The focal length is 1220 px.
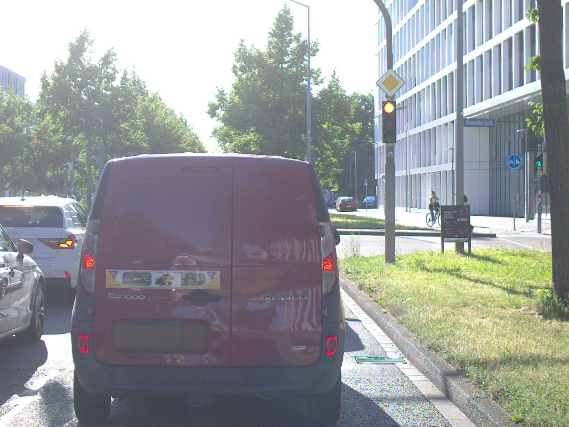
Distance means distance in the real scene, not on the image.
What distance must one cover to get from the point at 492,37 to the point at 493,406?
228ft

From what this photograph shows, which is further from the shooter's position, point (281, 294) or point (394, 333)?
point (394, 333)

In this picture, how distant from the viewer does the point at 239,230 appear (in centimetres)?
749

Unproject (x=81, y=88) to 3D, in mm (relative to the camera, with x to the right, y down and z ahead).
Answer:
(-11180, -6821, 67000)

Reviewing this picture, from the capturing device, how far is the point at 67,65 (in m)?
68.8

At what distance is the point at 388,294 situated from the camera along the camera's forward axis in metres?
16.6

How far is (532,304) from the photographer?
15.3 metres

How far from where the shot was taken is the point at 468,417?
8601mm

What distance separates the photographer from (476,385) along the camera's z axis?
9185 millimetres

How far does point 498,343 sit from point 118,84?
191 ft

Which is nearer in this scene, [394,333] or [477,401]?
[477,401]

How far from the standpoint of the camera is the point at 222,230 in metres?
7.49

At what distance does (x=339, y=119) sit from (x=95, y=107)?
1381 centimetres

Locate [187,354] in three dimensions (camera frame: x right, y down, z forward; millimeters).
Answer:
(-595, 859, 7475)

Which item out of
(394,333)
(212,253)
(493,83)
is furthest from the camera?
(493,83)

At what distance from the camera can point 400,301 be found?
1567 cm

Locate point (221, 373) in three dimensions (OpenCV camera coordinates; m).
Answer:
(-0.39, 0.98, 7.52)

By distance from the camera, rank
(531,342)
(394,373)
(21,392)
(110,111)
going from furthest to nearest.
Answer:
(110,111) > (531,342) > (394,373) > (21,392)

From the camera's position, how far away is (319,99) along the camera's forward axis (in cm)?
6598

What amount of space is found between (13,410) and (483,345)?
4553 millimetres

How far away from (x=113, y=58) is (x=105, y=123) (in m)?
3.70

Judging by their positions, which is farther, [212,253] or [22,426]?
[22,426]

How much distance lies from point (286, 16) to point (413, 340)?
5770 centimetres
